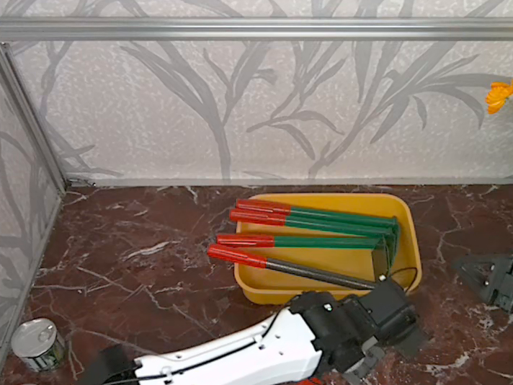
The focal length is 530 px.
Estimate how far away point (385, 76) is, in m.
1.070
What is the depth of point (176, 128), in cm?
116.3
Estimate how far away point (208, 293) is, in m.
1.048
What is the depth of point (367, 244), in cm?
110.2
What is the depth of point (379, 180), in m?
1.260
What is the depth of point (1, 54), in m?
0.977
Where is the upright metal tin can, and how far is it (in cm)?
(37, 341), 91.5 cm
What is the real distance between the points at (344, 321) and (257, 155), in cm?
72.0
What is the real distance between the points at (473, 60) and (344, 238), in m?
0.434
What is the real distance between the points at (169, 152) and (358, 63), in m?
0.470
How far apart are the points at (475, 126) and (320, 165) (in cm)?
35.2
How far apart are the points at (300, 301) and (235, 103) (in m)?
0.657
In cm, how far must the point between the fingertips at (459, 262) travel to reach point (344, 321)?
24.7
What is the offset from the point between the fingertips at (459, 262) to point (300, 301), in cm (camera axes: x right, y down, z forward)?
-22.3, 3.1, -16.1
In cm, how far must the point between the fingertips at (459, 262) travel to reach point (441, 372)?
29.6
